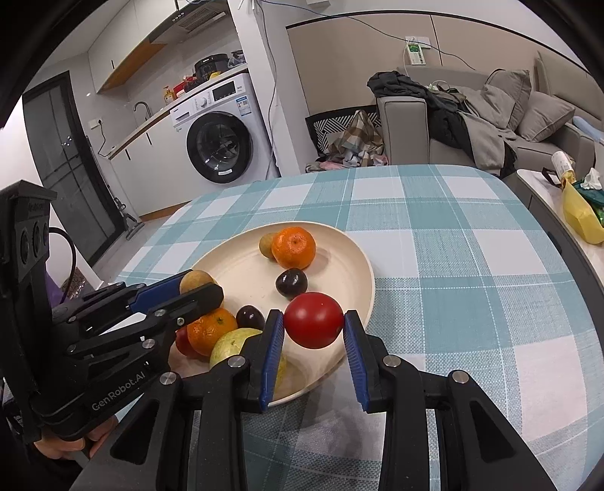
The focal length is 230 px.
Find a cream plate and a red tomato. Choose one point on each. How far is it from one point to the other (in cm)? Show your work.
Cream plate: pixel (340, 271), depth ≈ 20.9 cm
Red tomato: pixel (313, 317), depth ≈ 11.0 cm
Gap across the image ≈ 3.1 cm
Depth gap = 20.9 - 11.0 = 9.9 cm
Straight-line distance = sqrt(gap across the image^2 + depth gap^2) = sqrt(3.1^2 + 9.9^2) = 10.4 cm
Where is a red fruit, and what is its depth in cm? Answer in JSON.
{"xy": [183, 345], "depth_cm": 15.6}
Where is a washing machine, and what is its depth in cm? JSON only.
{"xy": [231, 113], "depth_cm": 105.8}
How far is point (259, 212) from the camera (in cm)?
35.6
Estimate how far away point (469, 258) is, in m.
0.188
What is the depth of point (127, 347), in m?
0.078
